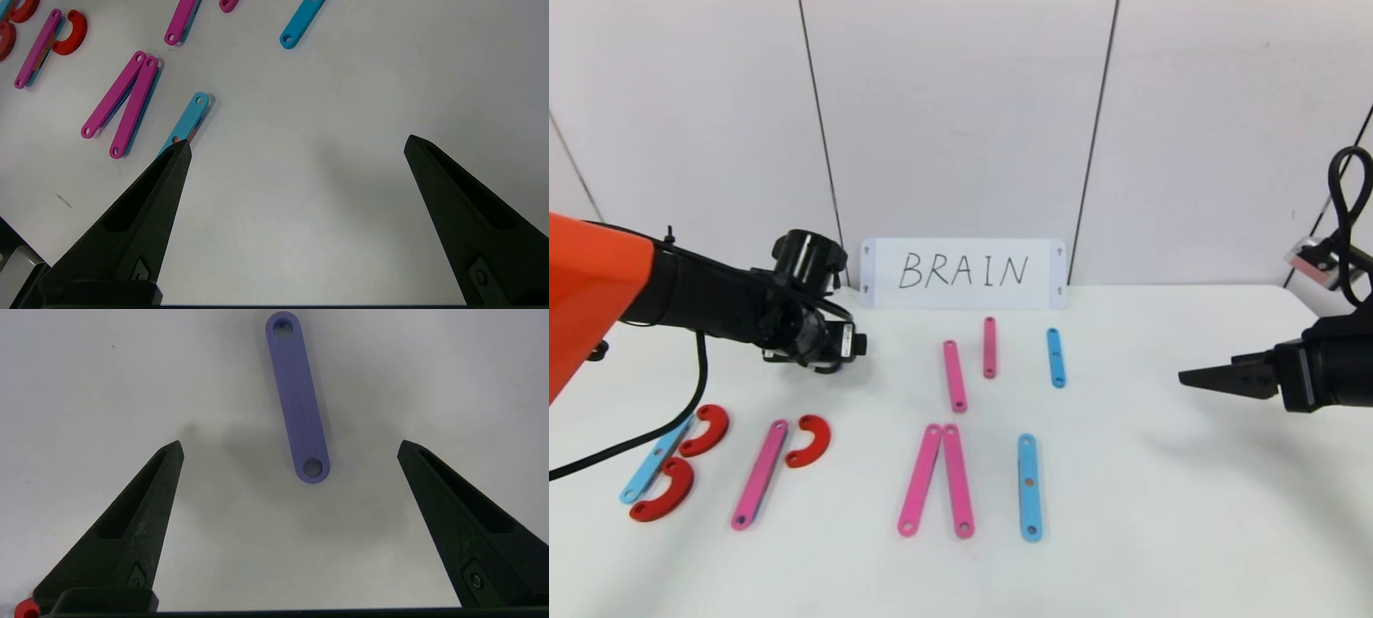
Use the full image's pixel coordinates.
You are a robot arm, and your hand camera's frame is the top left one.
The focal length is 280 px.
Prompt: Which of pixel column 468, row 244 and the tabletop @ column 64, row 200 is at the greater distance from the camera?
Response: tabletop @ column 64, row 200

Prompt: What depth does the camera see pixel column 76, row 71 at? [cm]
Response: 38.6

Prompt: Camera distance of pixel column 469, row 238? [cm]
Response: 8.2

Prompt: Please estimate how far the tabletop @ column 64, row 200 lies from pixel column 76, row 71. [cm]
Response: 17.9

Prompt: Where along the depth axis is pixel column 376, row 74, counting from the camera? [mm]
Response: 262

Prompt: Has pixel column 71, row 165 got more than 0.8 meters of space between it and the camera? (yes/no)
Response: No.

